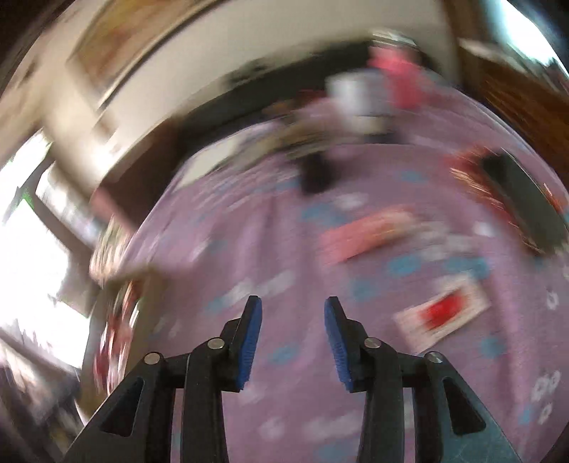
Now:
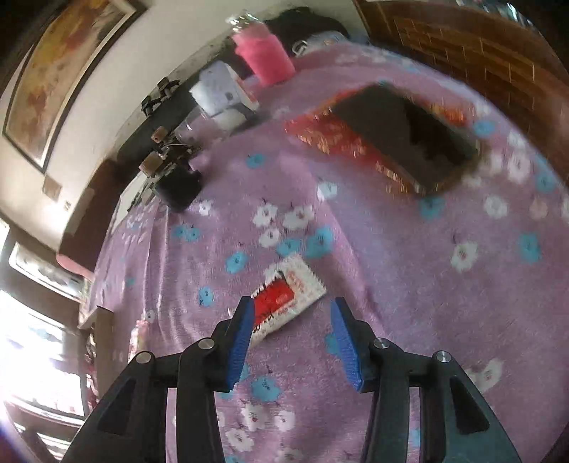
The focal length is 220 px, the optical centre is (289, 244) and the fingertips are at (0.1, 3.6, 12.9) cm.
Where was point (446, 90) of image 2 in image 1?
[552, 179]
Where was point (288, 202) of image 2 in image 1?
[448, 227]
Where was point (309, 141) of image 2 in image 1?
[461, 180]
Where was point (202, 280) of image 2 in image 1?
[344, 270]
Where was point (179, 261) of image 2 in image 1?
[307, 243]
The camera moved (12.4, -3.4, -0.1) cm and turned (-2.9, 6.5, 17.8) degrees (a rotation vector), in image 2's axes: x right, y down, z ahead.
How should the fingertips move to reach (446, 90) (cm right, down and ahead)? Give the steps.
In image 1: (552, 179)
Lens distortion: too large to triangulate
Depth ≈ 13.8 cm
Right of the camera ≈ 16.1 cm
Down from the camera ≈ -15.8 cm
From the fingertips = (right, down, depth) − fingertips = (16.1, -15.8, 13.8) − (0.1, 3.6, 12.9) = (16.0, -19.4, 0.9) cm
Between the fingers? no
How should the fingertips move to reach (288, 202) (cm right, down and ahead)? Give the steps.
In image 1: (448, 227)
Lens distortion: too large to triangulate
Depth ≈ 18.9 cm
Right of the camera = (x − centre x) × depth / focal length = (288 − 289) × 18.9 / 220 = -0.1 cm
Down from the camera = (y − centre y) × depth / focal length = (202 − 244) × 18.9 / 220 = -3.6 cm
From the fingertips = (right, down, depth) − fingertips = (-0.1, -3.6, 18.9) − (0.1, 3.6, 12.9) = (-0.2, -7.2, 6.0) cm
Between the fingers? no
